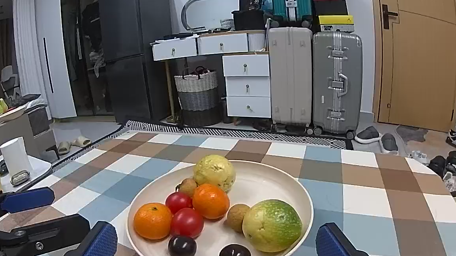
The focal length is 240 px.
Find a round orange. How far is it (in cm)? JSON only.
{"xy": [151, 221], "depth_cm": 23.6}
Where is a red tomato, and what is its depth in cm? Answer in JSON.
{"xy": [186, 223], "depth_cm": 23.7}
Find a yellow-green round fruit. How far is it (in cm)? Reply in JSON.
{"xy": [212, 169], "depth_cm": 30.0}
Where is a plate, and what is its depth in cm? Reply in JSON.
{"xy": [259, 182], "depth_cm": 32.9}
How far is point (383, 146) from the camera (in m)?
1.380
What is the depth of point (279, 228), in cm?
19.8
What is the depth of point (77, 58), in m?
2.456
